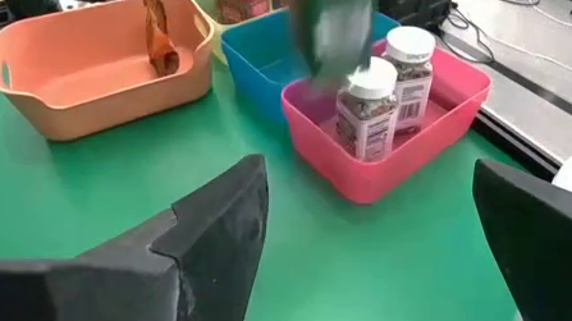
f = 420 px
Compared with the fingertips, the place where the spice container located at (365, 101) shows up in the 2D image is higher.
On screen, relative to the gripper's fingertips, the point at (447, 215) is lower.
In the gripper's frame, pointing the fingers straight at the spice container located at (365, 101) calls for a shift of 0.013m right and 0.066m down.
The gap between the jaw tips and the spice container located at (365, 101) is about 0.237m.
